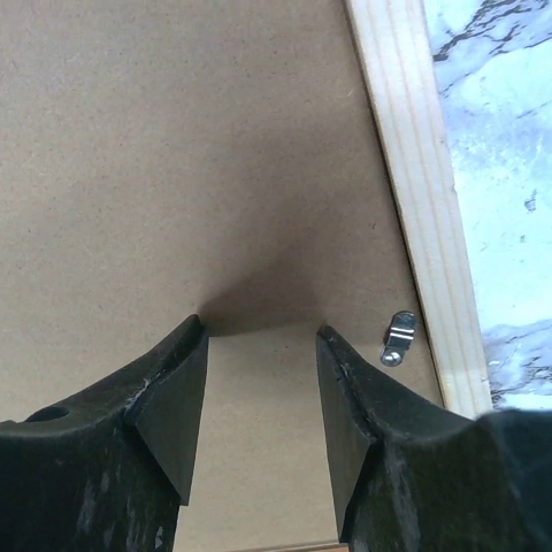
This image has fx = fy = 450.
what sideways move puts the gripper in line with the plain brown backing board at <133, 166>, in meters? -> Roughly 0.037 m to the left.
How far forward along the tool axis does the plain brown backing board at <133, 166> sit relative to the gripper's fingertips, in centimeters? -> 2.8 cm in the pointing direction.
